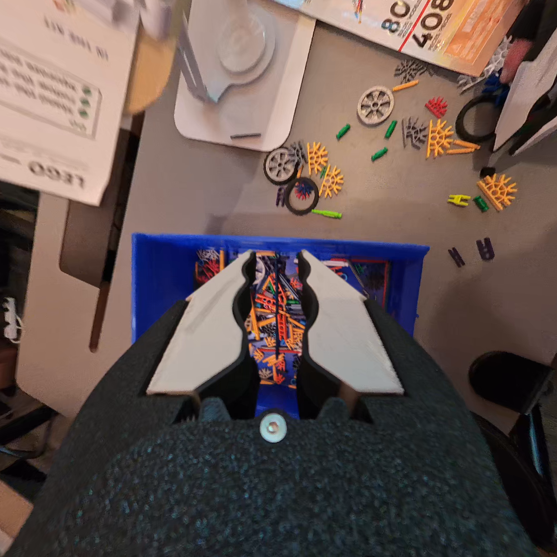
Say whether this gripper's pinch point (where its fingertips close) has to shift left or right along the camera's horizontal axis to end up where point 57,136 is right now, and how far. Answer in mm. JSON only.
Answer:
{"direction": "left", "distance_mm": 136}

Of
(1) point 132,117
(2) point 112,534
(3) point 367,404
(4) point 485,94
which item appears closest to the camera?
(2) point 112,534

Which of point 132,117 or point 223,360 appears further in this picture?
point 132,117

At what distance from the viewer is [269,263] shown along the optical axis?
31.1cm

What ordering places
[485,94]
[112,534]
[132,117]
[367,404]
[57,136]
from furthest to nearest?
[132,117] → [485,94] → [57,136] → [367,404] → [112,534]

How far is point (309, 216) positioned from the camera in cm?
30.1

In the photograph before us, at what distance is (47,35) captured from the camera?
0.130 meters

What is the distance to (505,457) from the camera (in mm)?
198

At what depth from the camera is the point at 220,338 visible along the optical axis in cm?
7.8

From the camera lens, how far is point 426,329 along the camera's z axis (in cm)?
28.1

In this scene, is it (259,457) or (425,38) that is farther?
(425,38)

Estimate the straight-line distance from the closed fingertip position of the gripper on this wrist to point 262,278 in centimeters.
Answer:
16.5

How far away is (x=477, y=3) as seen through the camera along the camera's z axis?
0.751 feet

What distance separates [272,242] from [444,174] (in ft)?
0.698

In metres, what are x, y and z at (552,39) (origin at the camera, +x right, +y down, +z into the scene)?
(0.195, -0.171, 0.166)

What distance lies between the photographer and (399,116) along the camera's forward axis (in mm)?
264

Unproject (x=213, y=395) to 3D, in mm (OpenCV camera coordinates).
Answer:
(-18, 33, 65)

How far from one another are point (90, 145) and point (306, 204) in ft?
0.709

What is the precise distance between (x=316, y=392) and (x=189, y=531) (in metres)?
0.044

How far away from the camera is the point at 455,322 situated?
273mm

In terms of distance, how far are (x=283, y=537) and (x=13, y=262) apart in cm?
219.0

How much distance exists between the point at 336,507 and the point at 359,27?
1.290ft

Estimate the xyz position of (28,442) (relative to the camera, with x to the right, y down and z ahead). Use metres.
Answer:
(-1.727, 1.134, 1.613)

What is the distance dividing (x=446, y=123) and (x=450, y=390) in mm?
308

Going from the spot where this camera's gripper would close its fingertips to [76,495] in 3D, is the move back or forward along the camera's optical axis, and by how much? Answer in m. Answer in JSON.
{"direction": "back", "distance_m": 0.107}

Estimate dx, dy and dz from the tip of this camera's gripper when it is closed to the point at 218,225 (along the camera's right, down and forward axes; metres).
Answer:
(-0.085, -0.059, 0.180)

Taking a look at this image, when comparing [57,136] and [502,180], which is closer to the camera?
[57,136]
